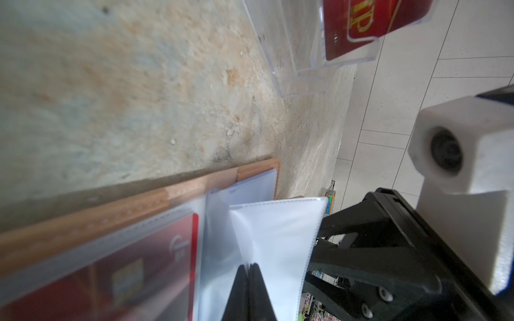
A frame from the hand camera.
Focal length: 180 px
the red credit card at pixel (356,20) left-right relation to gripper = right
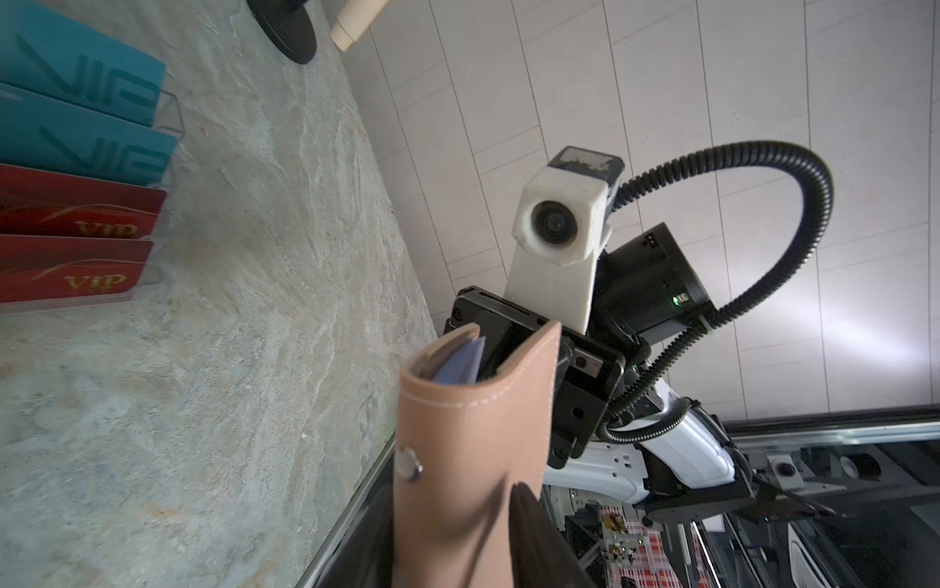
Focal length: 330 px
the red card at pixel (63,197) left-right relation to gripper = left
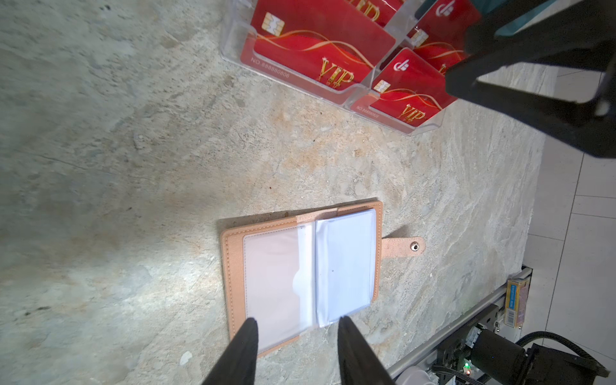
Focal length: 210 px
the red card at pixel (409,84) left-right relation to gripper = right
